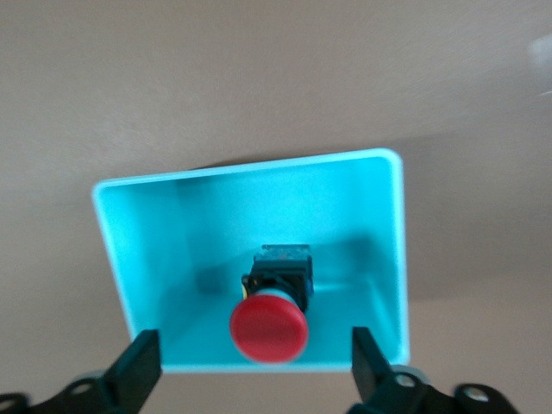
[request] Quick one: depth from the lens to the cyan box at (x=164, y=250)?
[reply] Approximately 202 mm.
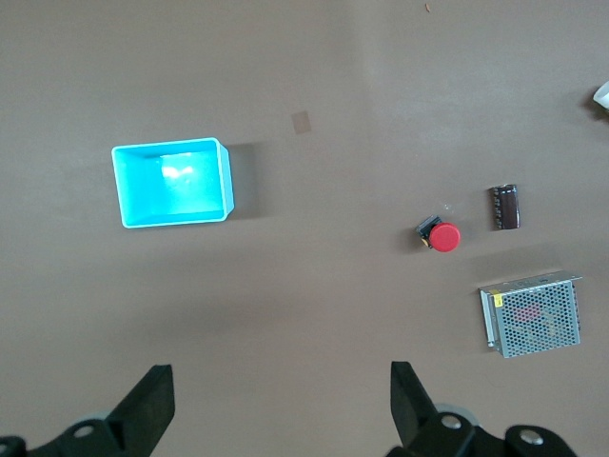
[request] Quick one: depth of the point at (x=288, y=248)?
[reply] Approximately 560 mm.
